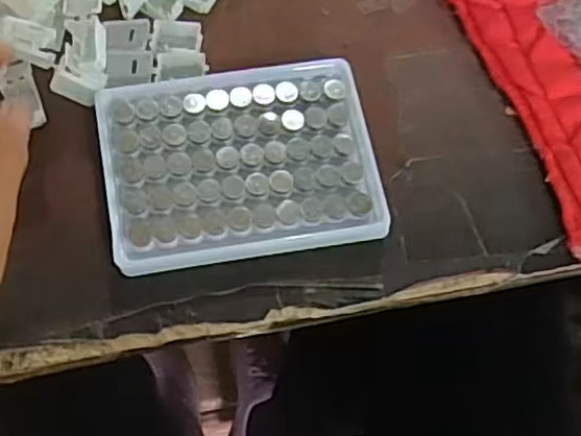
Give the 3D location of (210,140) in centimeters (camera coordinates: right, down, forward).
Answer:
(-4.0, -3.8, 34.5)

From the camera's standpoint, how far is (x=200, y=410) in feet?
2.87

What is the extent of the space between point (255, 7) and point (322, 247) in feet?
0.48

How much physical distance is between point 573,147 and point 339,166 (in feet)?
0.41

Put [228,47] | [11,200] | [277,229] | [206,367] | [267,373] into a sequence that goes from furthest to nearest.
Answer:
[206,367]
[267,373]
[228,47]
[277,229]
[11,200]

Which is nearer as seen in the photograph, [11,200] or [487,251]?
[11,200]

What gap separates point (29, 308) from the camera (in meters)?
0.32

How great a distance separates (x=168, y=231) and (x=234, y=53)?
0.374 feet

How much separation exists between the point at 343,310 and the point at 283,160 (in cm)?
7.8

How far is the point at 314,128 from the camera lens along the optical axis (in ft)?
1.16

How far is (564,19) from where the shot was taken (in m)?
0.41

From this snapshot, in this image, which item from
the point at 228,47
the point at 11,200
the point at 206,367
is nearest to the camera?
the point at 11,200

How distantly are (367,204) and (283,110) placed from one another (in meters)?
0.06

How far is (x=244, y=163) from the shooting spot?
342 millimetres

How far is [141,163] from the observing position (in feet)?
1.11

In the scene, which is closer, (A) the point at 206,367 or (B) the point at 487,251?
(B) the point at 487,251

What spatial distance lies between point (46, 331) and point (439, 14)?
271 millimetres

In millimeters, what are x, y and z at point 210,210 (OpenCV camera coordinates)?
(-38, -4, 334)

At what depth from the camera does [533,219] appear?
0.36 meters

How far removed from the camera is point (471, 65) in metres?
0.39

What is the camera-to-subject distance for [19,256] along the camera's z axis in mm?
320

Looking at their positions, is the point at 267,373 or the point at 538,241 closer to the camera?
the point at 538,241

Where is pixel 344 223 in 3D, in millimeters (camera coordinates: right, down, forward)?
(25, 3, 340)
